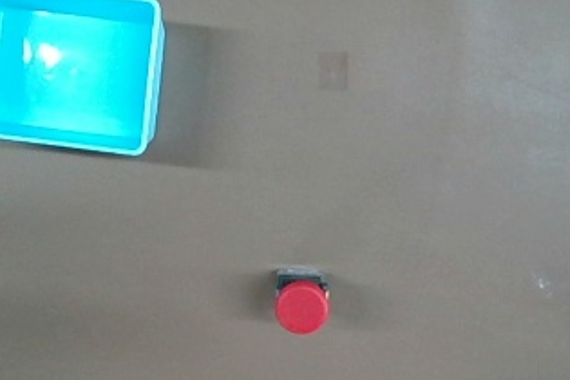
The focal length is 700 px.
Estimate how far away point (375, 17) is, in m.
0.551
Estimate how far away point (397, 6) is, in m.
0.549
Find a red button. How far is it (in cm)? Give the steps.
Pixel: (301, 303)
Opposite edges: (275, 307), (328, 307)
Size in pixels = 328 - 275 = 53 px
Real size ≈ 3.8 cm
Distance = focal length · real size / size in pixels = 700 · 3.8 / 53 = 50.2 cm
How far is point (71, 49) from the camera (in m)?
0.554
